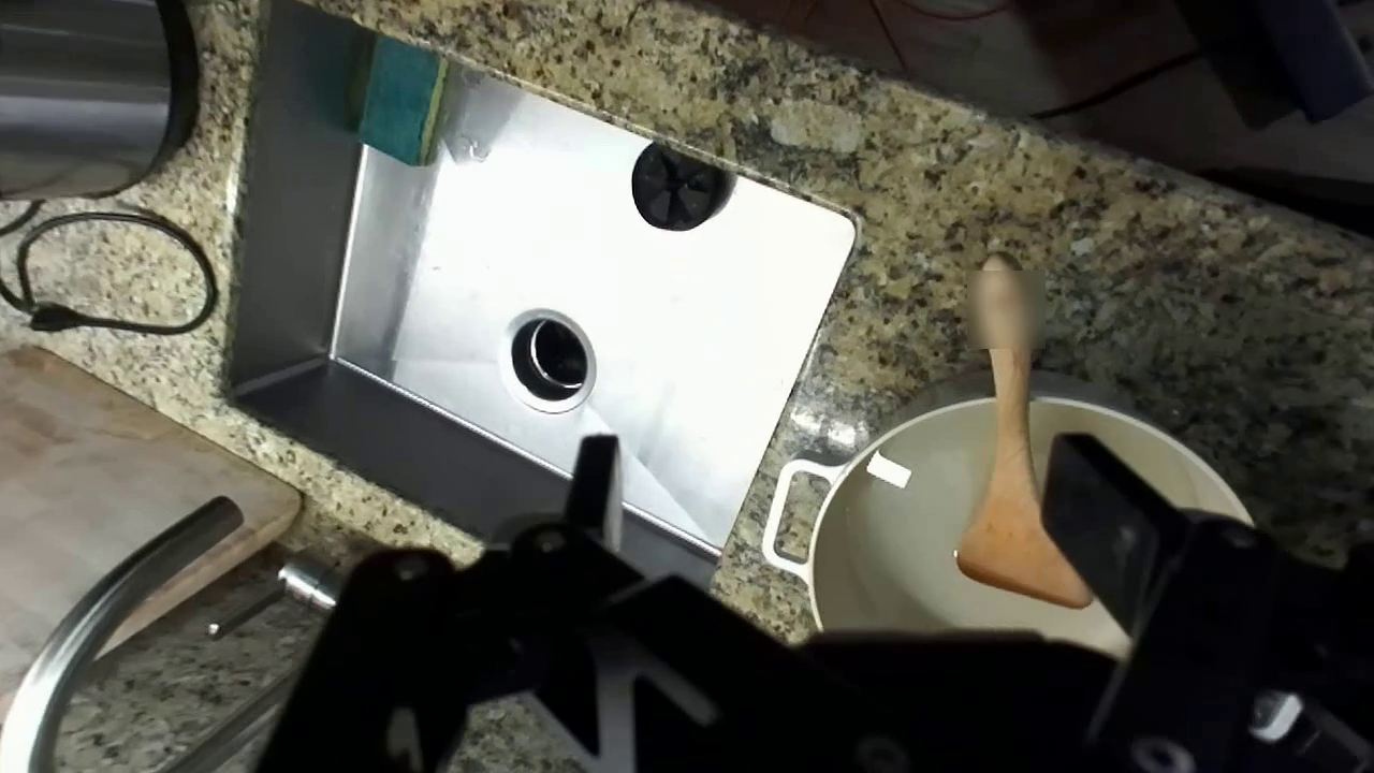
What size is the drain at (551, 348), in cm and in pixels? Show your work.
Real size ≈ 10.7 cm
Opposite edges: (551, 311), (551, 411)
Apparent size = 411 − 311 = 100 px
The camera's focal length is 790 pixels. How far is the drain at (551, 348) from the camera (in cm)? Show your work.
Depth = focal length × real size ÷ apparent size = 790 × 10.7 ÷ 100 = 84.5 cm
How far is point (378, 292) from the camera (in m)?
0.862
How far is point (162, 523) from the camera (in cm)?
70.5
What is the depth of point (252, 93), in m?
0.662
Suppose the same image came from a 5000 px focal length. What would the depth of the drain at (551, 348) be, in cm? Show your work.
Depth = focal length × real size ÷ apparent size = 5000 × 10.7 ÷ 100 = 535.0 cm
